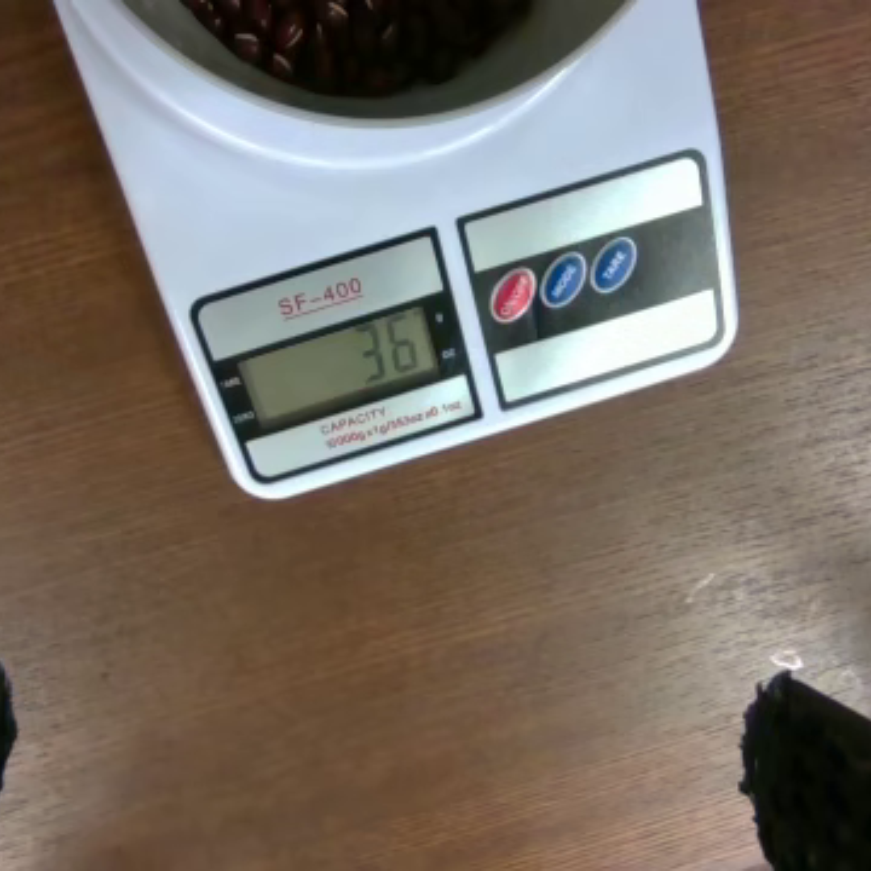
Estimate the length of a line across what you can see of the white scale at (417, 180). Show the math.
Actual size ≈ 15.3 cm
Edge pixels: (145, 257), (710, 86)
Size in the image = √((710 - 145)² + (257 - 86)²) = 590 px
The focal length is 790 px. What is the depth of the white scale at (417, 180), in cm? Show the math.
Distance from the camera = focal length · actual size / size in the image = 790 · 15.3 / 590 = 20.5 cm
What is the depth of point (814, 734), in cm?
8.3
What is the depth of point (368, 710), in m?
0.27
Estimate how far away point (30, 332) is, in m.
0.23
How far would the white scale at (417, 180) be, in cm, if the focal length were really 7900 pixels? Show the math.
Distance from the camera = focal length · actual size / size in the image = 7900 · 15.3 / 590 = 204.9 cm
